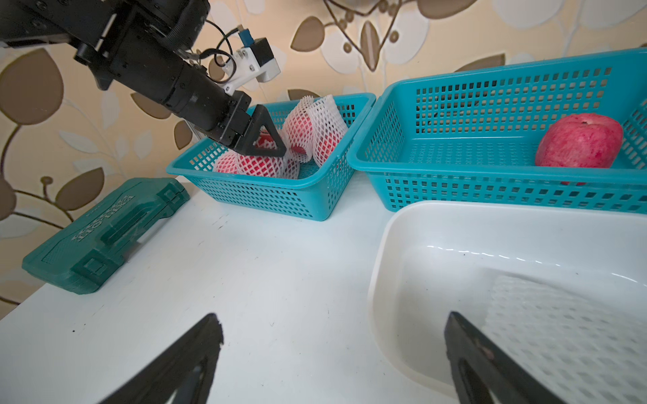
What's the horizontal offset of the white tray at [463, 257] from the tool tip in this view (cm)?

right by 15.4 centimeters

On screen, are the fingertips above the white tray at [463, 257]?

no

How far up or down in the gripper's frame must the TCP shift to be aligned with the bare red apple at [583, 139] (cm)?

up by 3.0 centimeters

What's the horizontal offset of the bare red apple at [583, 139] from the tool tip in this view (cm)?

right by 28.5 centimeters

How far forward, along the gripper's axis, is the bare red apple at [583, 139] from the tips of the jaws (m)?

0.195 meters

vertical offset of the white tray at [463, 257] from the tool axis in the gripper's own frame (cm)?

down by 8.5 centimeters

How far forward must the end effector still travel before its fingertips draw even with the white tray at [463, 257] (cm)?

14.3 centimeters

